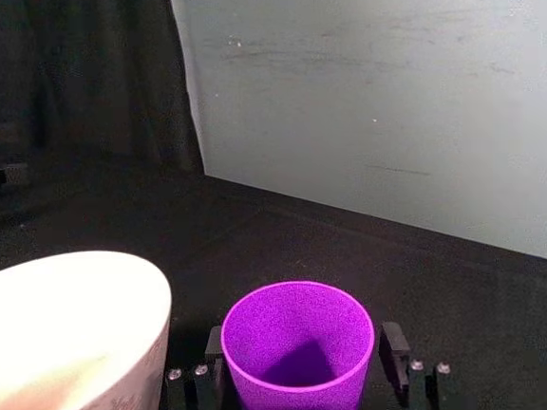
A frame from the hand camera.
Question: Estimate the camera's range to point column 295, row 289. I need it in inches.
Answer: 6.4 in.

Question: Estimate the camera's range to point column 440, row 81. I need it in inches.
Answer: 23.4 in.

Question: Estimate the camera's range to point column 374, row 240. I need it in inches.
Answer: 14.8 in.

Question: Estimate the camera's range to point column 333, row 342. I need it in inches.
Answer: 6.4 in.

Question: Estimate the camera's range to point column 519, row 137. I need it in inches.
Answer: 22.0 in.

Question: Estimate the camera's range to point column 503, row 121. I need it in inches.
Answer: 22.1 in.

